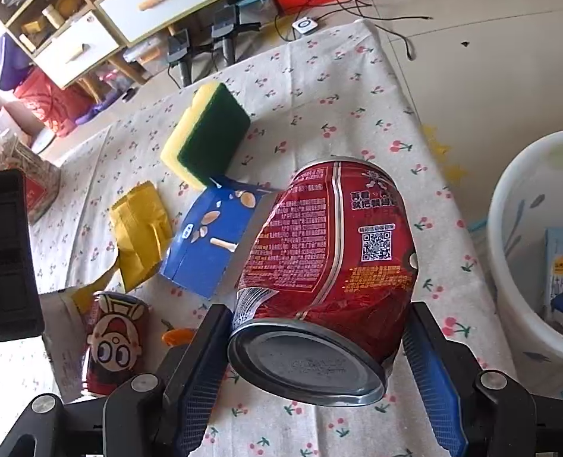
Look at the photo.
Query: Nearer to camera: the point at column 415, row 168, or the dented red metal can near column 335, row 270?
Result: the dented red metal can near column 335, row 270
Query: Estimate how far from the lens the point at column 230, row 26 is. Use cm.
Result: about 101.5 cm
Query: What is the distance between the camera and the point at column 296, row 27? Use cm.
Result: about 102.0 cm
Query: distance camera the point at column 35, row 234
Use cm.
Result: about 47.9 cm
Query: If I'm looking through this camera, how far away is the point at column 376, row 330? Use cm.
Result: about 10.2 cm
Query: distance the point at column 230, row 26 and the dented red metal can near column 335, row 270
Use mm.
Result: about 1122 mm
